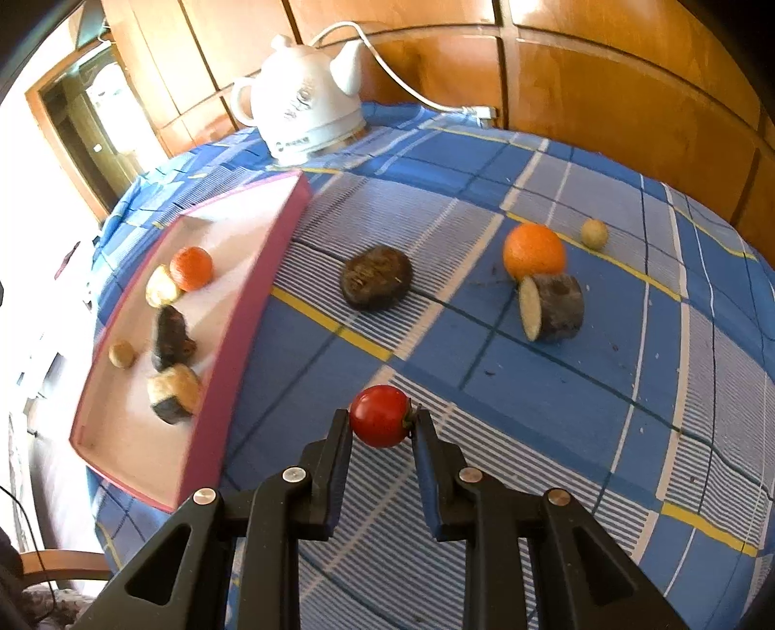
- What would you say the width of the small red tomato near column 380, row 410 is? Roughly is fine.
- ~2 centimetres
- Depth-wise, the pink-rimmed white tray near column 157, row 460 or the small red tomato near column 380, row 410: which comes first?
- the small red tomato
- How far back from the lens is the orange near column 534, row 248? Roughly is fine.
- ~15 centimetres
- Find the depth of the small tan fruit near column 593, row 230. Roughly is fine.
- ~17 centimetres
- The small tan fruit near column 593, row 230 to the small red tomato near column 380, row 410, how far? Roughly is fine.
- ~20 centimetres
